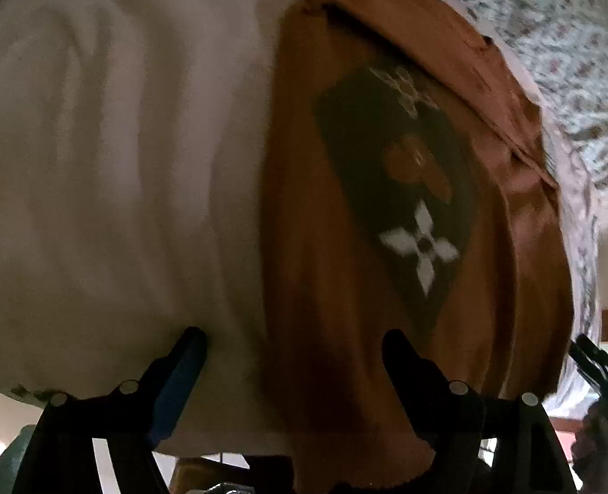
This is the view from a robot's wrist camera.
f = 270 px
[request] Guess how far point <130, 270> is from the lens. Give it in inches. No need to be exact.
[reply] 5 inches
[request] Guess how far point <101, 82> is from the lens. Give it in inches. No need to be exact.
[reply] 4 inches
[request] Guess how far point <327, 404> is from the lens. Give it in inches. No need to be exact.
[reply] 5 inches
